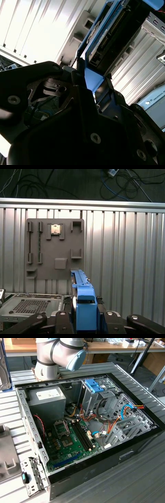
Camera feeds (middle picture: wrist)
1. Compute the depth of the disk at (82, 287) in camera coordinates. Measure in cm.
approx. 14.8 centimetres
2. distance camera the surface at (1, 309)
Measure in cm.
approx. 33.9 centimetres
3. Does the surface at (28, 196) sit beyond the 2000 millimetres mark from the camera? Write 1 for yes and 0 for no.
0
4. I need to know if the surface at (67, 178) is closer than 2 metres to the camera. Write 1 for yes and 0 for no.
1
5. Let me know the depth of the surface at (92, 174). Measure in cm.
approx. 131.7 centimetres
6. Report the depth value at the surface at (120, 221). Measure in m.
approx. 0.505 metres
